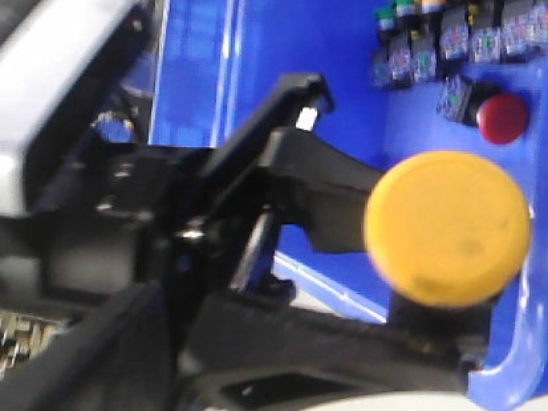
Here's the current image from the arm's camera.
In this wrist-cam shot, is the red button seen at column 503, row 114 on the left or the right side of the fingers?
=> The answer is right.
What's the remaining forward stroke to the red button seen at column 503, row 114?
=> I'd say 13.6in.
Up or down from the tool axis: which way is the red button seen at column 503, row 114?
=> It's down in the gripper's frame.
